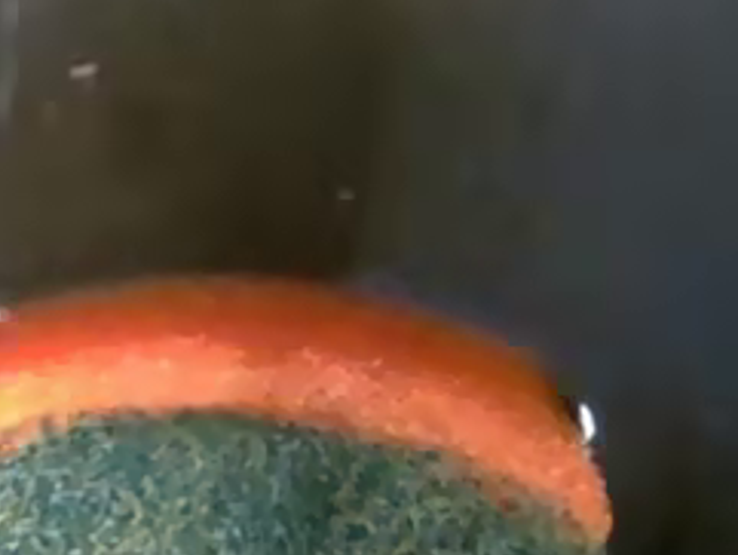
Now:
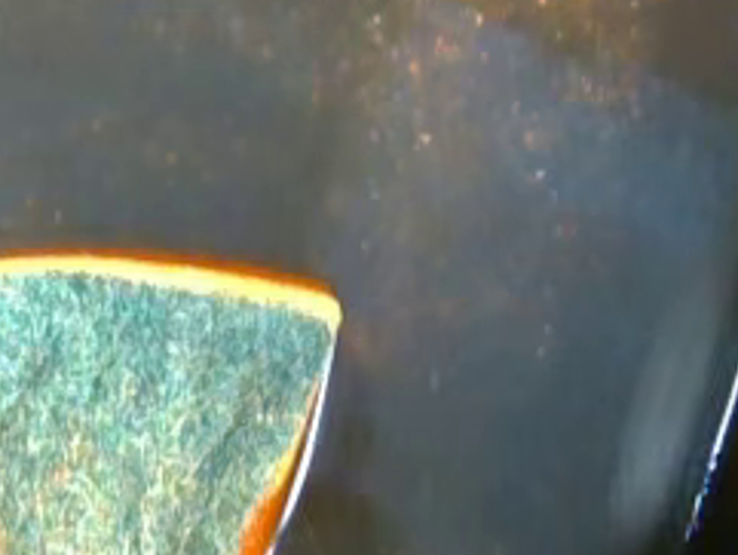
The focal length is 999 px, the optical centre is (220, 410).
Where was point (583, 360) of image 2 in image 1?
out of view
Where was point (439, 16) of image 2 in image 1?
out of view
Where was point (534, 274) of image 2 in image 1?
out of view
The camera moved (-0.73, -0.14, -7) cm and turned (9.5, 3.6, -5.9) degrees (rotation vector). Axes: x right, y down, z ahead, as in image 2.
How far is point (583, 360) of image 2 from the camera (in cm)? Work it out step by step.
Same point in image 1: out of view, so can't triangulate
Depth by eye ≈ 16.2 cm
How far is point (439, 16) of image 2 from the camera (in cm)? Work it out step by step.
Same point in image 1: out of view, so can't triangulate
Depth by eye ≈ 15.7 cm
